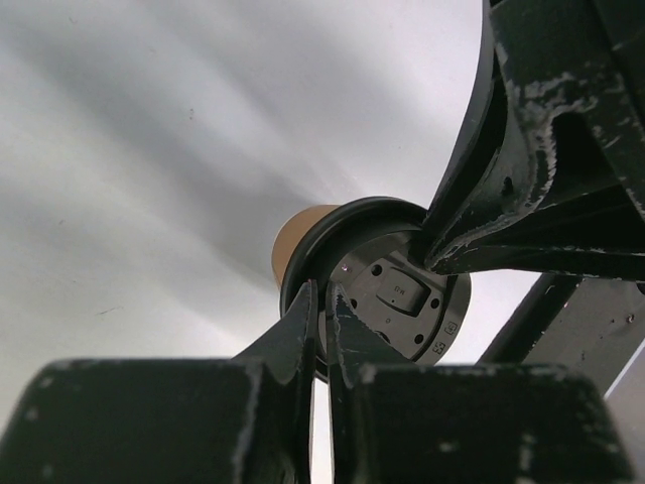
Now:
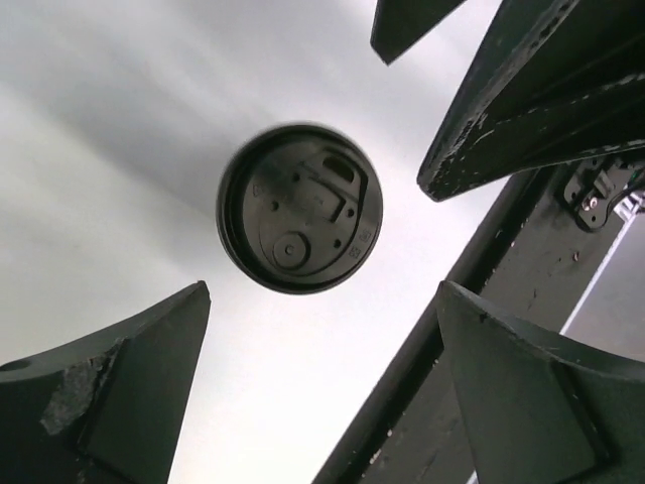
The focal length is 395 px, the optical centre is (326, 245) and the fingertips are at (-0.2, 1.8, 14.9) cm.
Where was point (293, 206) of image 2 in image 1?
[374, 301]
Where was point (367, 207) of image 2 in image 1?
[455, 298]
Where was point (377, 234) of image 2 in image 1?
[461, 322]
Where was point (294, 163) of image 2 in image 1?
[379, 257]
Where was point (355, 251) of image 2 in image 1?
[439, 346]
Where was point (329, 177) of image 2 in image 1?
[413, 266]
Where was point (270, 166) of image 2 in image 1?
[351, 260]
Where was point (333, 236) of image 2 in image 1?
[414, 331]
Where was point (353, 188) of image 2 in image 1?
[439, 277]
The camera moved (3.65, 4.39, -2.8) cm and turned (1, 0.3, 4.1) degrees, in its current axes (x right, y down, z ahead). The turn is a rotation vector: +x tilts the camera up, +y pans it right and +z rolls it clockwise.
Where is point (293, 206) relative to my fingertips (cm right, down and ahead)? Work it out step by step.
Match in image 1: (374, 301)
Lens distortion: small
Without the rotation = (374, 301) rotated by (-1, -0.3, -4.1) degrees = (376, 304)
Shift in y = 304 - 206 = 98 px
Pixels from centre = 304 - 245 = 59 px
Depth = (focal length * move down - pixels from centre * move ahead) / shift = (395 * 4.39 - 59 * (-2.8)) / 98 = (1734.05 - (-165.2)) / 98 = 1899.25 / 98 = 19.4 cm
Right of the camera = (x - centre x) * depth / focal length = (293 - 326) * 19.4 / 395 = -1.6 cm
Down from the camera = (y - centre y) * depth / focal length = (206 - 245) * 19.4 / 395 = -1.9 cm
From the fingertips = (right, down, depth) - fingertips = (-1.6, -1.9, 19.4) - (-0.2, 1.8, 14.9) = (-1.4, -3.7, 4.5) cm
Between the fingers? no
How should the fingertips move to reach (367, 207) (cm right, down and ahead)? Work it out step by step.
Match in image 1: (455, 298)
Lens distortion: small
Without the rotation = (455, 298) rotated by (-1, -0.3, -4.1) degrees = (457, 296)
Shift in x = 457 - 367 = 90 px
Pixels from centre = 457 - 326 = 131 px
Depth = (focal length * move right - pixels from centre * move ahead) / shift = (395 * 3.65 - 131 * (-2.8)) / 90 = (1441.75 - (-366.8)) / 90 = 1808.55 / 90 = 20.1 cm
Right of the camera = (x - centre x) * depth / focal length = (367 - 326) * 20.1 / 395 = 2.1 cm
Down from the camera = (y - centre y) * depth / focal length = (207 - 245) * 20.1 / 395 = -1.9 cm
From the fingertips = (right, down, depth) - fingertips = (2.1, -1.9, 20.1) - (-0.2, 1.8, 14.9) = (2.3, -3.7, 5.2) cm
Between the fingers? no
